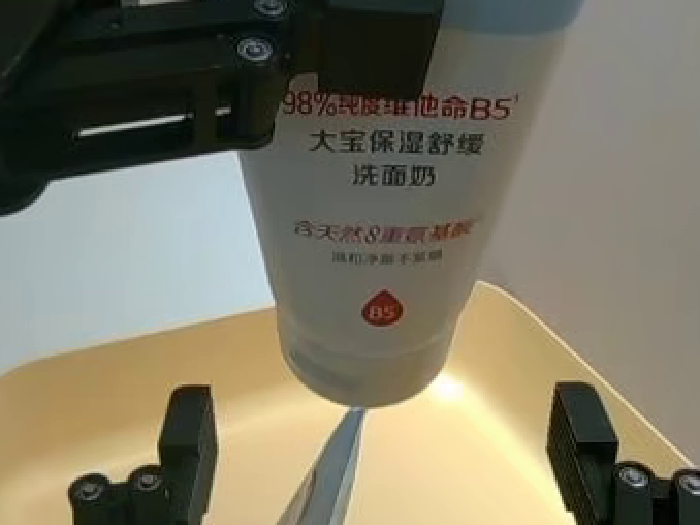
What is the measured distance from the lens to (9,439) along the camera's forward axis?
38.9 centimetres

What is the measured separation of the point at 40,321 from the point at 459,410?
0.28m

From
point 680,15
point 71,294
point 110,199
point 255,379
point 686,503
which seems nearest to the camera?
point 686,503

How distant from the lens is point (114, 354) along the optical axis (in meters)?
0.40

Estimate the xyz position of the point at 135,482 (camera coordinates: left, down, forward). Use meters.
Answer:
(0.039, 0.040, 0.148)

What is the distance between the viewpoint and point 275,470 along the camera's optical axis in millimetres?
467

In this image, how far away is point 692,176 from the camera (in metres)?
0.42

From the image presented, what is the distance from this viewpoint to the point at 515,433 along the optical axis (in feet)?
1.75

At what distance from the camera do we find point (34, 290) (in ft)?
1.73

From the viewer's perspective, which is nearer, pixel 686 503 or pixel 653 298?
pixel 686 503

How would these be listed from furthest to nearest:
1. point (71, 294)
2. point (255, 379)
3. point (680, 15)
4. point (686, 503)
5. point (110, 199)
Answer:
point (110, 199) > point (71, 294) > point (255, 379) > point (680, 15) > point (686, 503)

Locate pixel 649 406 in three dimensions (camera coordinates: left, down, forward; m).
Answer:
(-0.172, 0.082, 0.470)

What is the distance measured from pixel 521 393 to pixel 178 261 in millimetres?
257

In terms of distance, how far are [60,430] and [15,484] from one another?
33 mm

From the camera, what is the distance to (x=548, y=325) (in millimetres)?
520

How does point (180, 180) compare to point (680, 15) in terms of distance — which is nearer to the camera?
point (680, 15)

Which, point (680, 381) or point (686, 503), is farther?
point (680, 381)

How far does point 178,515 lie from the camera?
0.15m

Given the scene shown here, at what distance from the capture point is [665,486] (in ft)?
0.48

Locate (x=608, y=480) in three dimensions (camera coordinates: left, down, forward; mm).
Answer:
(-47, 40, 151)

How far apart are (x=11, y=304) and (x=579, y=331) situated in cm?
35.6

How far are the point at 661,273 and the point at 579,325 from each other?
0.07 m

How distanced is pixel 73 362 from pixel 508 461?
0.28 meters
